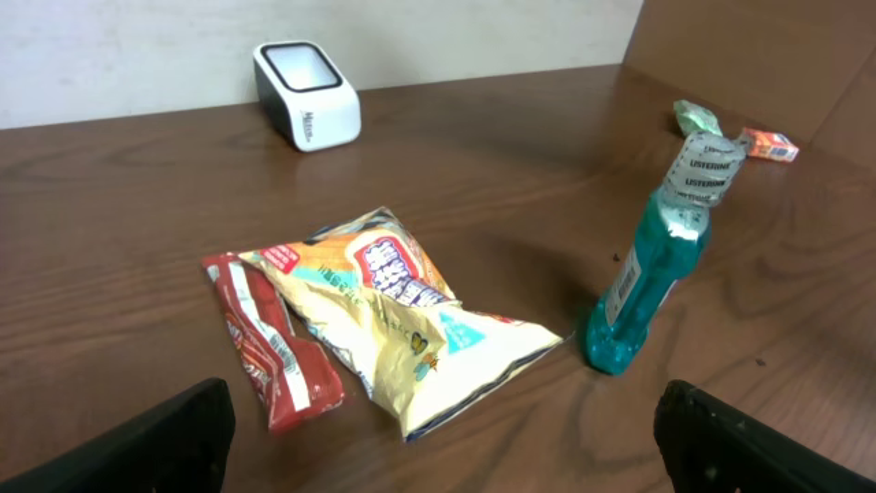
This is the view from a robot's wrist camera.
Sideways distance, fingertips to the teal Listerine bottle seen at [674, 232]?
a. right: 13 cm b. left: 13 cm
Answer: a
What is the separation between the fingertips and the red packet seen at [293, 377]?
a. 11 cm b. 6 cm c. 3 cm d. 19 cm
Answer: d
How far ahead along the tool axis is the cream snack bag seen at [433, 354] from the TCP?
a. 12 cm b. 22 cm
Answer: a
How much more forward travel do the fingers need to be level with the teal Listerine bottle seen at [674, 232]?
a. 6 cm b. 26 cm c. 10 cm d. 16 cm
Answer: d
